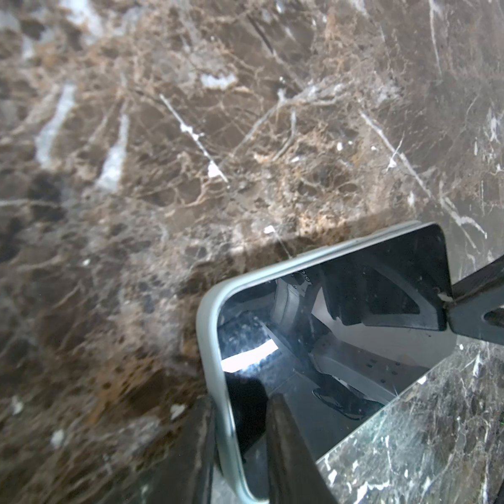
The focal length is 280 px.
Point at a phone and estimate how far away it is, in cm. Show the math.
Position in the image: (322, 328)
Endpoints: (302, 254), (355, 428)
Size in pixels = √((355 − 302)² + (428 − 254)²) = 182 px
Real size ≈ 7.3 cm
Distance = focal length × real size ÷ size in pixels = 280 × 7.3 ÷ 182 = 11.2 cm
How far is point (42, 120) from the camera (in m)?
0.08
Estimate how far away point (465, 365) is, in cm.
20.5
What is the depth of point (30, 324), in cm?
7.4
